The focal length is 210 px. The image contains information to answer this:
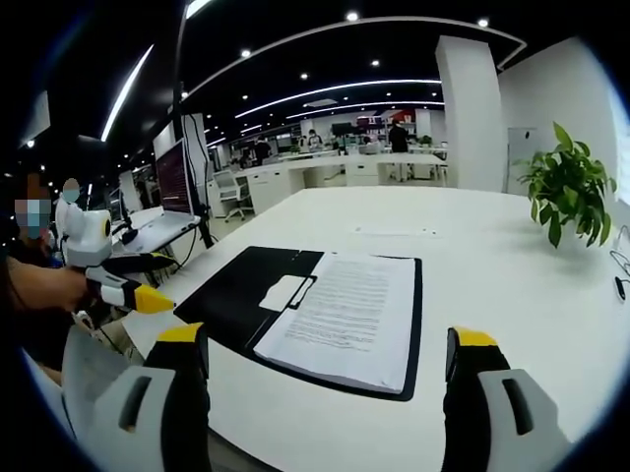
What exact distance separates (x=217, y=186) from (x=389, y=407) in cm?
366.5

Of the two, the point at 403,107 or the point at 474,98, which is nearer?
the point at 474,98

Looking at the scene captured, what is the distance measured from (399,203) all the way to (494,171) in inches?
93.88

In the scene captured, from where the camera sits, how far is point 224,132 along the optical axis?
195.91 inches

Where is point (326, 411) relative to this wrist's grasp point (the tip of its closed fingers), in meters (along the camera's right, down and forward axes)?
(0.000, 0.139, 0.058)

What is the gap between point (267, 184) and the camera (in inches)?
107.35

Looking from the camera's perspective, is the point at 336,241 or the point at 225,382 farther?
the point at 336,241

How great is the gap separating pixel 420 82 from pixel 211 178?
5098mm

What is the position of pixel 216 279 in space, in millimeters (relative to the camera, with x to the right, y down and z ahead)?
(-271, 98, 471)

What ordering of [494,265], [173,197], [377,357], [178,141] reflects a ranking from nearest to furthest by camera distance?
[377,357] < [494,265] < [178,141] < [173,197]

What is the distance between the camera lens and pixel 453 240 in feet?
1.575

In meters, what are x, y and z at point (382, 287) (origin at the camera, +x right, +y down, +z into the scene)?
(0.106, 0.084, 0.358)

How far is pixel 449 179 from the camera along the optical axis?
251.4 centimetres

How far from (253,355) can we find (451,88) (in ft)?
10.114

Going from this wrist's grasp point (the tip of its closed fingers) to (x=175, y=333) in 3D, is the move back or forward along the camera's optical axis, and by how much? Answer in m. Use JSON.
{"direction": "back", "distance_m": 0.052}

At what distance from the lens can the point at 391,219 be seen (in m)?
0.652

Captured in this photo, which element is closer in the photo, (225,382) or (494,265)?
(225,382)

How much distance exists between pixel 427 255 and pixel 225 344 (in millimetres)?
457

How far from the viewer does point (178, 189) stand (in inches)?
20.44

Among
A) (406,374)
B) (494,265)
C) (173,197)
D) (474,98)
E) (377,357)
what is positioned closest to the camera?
(406,374)

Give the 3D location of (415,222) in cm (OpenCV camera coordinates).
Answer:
(29.3, -5.8, 61.2)

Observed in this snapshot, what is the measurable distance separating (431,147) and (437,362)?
17.420 ft

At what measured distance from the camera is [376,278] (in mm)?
382

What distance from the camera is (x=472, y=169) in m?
2.046

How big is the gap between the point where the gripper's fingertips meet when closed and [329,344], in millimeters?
164

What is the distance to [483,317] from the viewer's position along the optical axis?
0.823 ft

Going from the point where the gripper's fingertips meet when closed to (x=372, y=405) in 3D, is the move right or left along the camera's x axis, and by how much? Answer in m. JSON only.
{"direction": "right", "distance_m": 0.054}
